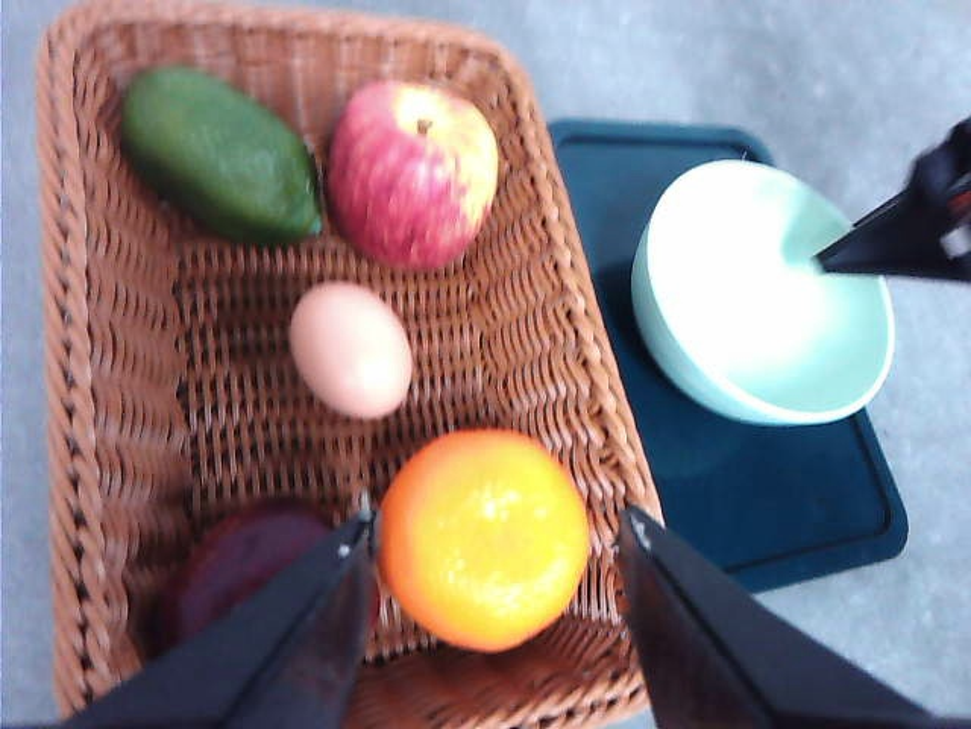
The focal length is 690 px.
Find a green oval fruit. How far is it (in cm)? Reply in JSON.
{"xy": [214, 151], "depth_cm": 25.9}
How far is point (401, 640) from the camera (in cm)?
26.7
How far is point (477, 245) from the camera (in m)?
0.334
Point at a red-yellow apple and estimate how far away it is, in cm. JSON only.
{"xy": [413, 167], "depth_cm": 26.4}
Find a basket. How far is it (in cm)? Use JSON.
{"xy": [187, 418], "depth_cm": 27.1}
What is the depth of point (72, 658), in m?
0.189
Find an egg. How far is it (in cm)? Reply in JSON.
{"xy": [349, 340], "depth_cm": 26.2}
